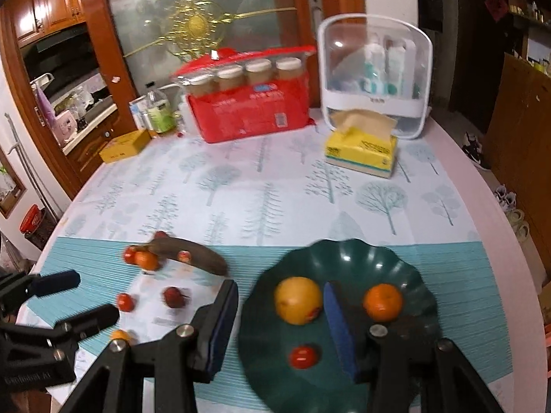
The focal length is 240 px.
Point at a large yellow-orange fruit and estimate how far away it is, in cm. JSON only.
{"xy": [297, 299], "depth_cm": 23.9}
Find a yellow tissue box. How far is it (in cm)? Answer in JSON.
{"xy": [361, 147], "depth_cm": 40.1}
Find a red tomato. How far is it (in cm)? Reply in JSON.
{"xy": [302, 357], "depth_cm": 21.7}
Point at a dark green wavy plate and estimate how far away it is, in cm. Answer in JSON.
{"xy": [409, 270], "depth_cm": 26.4}
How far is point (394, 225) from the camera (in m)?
0.345
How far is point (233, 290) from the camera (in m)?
0.109
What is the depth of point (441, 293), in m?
0.259
